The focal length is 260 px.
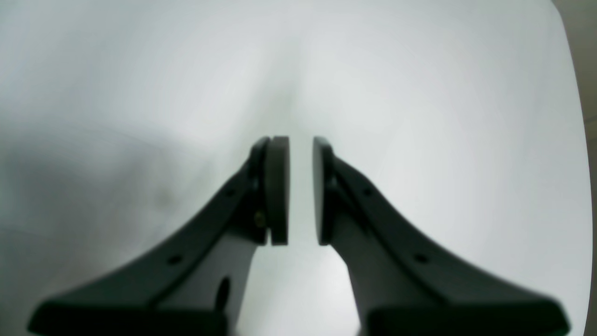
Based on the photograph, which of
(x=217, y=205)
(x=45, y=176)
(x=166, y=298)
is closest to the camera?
(x=166, y=298)

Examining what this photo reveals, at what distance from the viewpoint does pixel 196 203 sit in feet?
0.702

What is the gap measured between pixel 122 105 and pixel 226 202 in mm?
201

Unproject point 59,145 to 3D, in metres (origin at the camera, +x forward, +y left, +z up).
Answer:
(0.199, 0.189, 0.018)

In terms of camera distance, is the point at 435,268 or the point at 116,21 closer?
the point at 435,268

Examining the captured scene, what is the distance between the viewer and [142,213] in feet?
0.665

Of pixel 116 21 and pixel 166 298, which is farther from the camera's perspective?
pixel 116 21

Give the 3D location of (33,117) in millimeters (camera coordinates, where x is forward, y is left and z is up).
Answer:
(199, 211, 40)

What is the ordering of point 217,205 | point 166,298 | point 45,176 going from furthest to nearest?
point 45,176 > point 217,205 > point 166,298

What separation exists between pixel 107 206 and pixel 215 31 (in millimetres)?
191

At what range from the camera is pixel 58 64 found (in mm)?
214

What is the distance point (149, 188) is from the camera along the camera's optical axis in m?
0.208

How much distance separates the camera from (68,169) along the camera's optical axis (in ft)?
0.645

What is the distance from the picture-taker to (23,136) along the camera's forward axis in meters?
0.194

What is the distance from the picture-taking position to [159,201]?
20.8cm

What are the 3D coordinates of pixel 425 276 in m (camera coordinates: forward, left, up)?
(0.052, -0.026, -0.022)

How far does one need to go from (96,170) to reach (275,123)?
15.4 cm

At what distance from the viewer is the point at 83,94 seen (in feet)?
0.698

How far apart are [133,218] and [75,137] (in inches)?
3.18

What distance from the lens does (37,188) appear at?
0.617ft

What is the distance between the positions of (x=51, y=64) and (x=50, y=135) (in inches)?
2.56

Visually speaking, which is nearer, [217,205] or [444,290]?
[444,290]

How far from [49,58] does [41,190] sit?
0.114 meters
